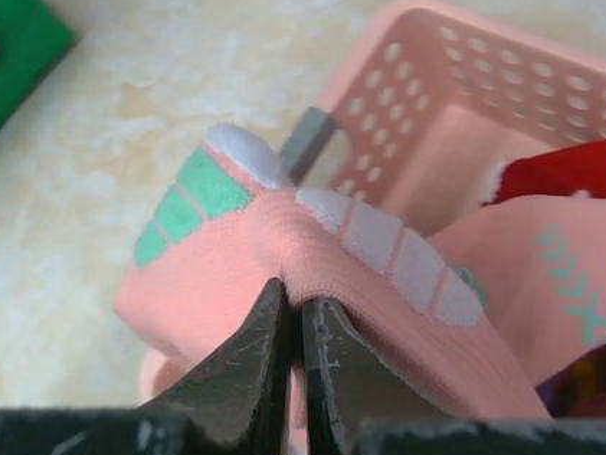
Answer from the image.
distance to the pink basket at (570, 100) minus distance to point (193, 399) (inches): 6.8
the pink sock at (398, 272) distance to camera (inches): 6.0
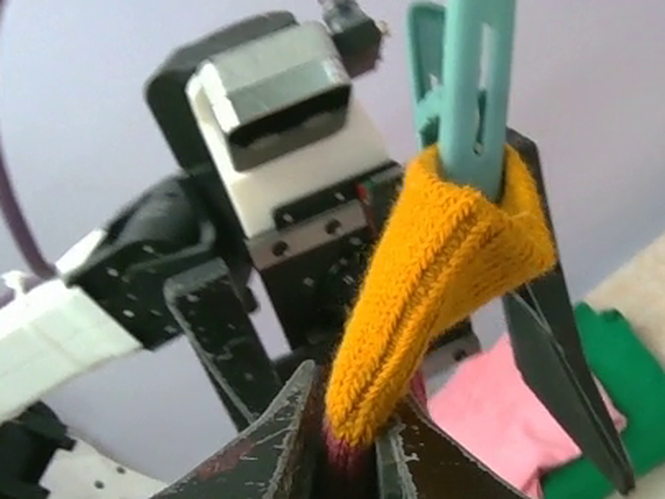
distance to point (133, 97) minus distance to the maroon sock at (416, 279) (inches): 22.8
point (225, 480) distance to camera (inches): 3.3
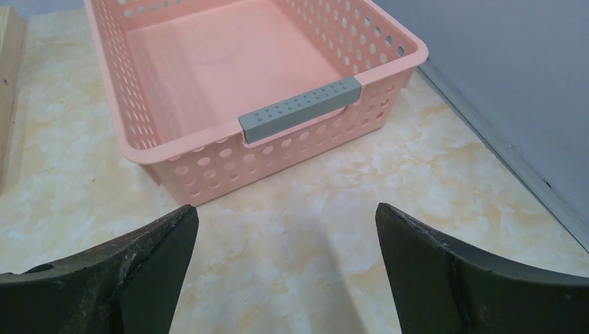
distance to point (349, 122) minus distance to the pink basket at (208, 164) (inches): 1.6
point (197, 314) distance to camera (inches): 7.5
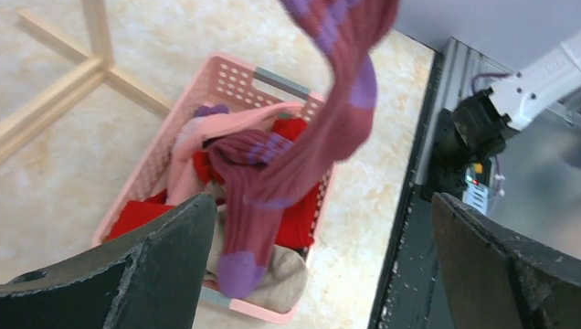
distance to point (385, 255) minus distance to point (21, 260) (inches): 4.2
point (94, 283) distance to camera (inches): 2.9
